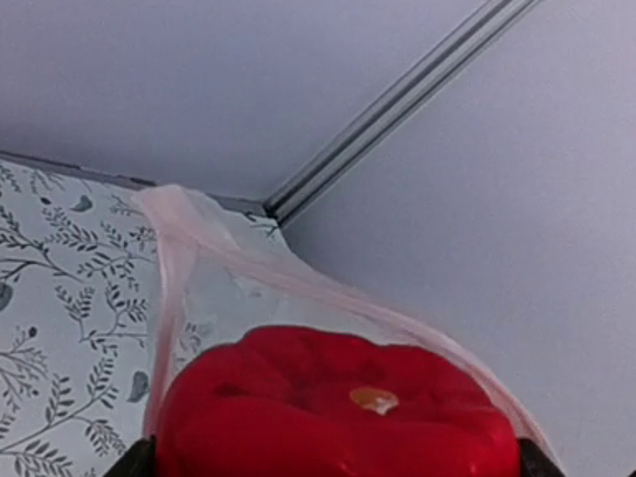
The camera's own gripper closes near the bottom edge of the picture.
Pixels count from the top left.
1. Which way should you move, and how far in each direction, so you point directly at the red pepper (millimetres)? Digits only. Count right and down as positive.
+0, -21
